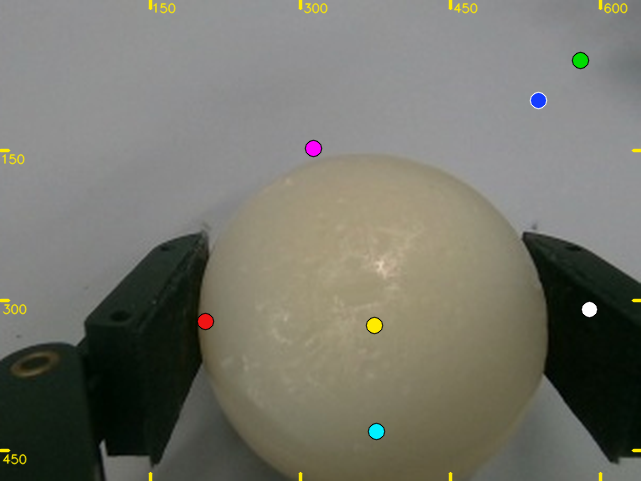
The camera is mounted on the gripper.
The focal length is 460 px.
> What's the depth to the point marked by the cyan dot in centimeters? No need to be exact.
7 centimeters
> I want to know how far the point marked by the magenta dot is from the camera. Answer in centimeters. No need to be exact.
14 centimeters
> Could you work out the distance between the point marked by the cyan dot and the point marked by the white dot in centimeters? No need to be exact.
4 centimeters
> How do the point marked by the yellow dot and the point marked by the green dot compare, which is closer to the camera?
The point marked by the yellow dot
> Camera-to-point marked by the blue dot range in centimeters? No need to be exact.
15 centimeters
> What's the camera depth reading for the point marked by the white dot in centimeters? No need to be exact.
8 centimeters
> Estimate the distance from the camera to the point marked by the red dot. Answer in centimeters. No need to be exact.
8 centimeters
